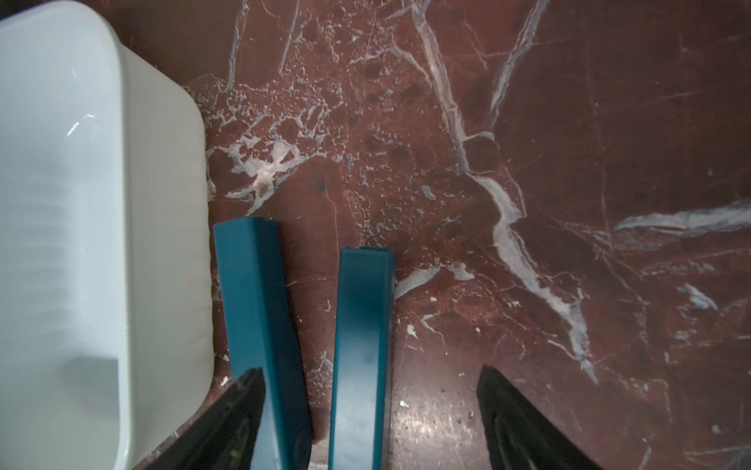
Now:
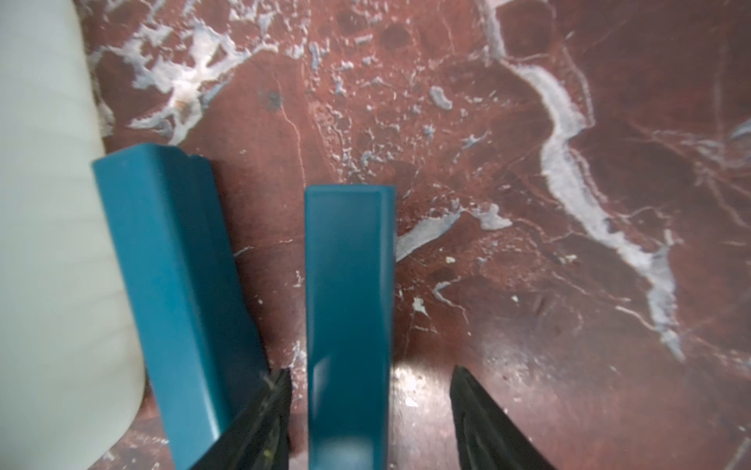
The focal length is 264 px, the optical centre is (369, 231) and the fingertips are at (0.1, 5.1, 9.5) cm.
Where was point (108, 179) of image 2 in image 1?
[222, 238]
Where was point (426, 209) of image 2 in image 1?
[417, 263]
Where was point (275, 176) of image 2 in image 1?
[318, 235]
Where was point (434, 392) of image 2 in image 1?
[421, 396]
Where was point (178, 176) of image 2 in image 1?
[263, 237]
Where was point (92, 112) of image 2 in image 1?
[205, 186]
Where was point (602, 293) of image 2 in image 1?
[537, 330]
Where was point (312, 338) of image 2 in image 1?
[338, 352]
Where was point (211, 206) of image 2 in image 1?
[276, 253]
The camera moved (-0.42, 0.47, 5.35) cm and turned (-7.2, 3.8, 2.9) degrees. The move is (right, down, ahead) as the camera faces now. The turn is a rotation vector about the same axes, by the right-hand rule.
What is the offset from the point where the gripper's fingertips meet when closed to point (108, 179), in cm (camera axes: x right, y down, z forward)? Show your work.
In image 1: (222, 238)
Lens distortion: small
With the camera's turn undone = (222, 238) rotated by (7.2, -3.8, -2.9) degrees = (197, 213)
Disparity in x = 197 - 108 = 89 px
Pixels from centre = 197 - 369 = -172 px
Depth = (focal length * move right - pixels from centre * move ahead) / disparity = (264 * (-0.42) - (-172) * 5.35) / 89 = (-110.88 - (-920.2)) / 89 = 809.32 / 89 = 9.1 cm
Right of the camera = (x - centre x) * depth / focal length = (108 - 369) * 9.1 / 264 = -9.0 cm
Down from the camera = (y - centre y) * depth / focal length = (179 - 231) * 9.1 / 264 = -1.8 cm
Offset = (right, down, depth) - fingertips = (-9.0, -1.8, 9.1) - (0.1, 5.1, 9.5) = (-9.1, -6.9, -0.4) cm
Would closing now pinch that exact spot? no
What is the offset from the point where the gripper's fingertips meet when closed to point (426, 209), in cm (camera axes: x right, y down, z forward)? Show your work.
In image 1: (417, 263)
Lens distortion: small
With the camera's turn undone = (417, 263) rotated by (7.2, -3.8, -2.9) degrees = (400, 228)
Disparity in x = 400 - 426 = -26 px
Pixels from centre = 400 - 369 = 31 px
Depth = (focal length * move right - pixels from centre * move ahead) / disparity = (264 * (-0.42) - 31 * 5.35) / (-26) = (-110.88 - 165.85) / (-26) = -276.73 / (-26) = 10.6 cm
Right of the camera = (x - centre x) * depth / focal length = (426 - 369) * 10.6 / 264 = 2.3 cm
Down from the camera = (y - centre y) * depth / focal length = (209 - 231) * 10.6 / 264 = -0.9 cm
Offset = (right, down, depth) - fingertips = (2.3, -0.9, 10.6) - (0.1, 5.1, 9.5) = (2.2, -6.0, 1.1) cm
Would closing now pinch that exact spot? no
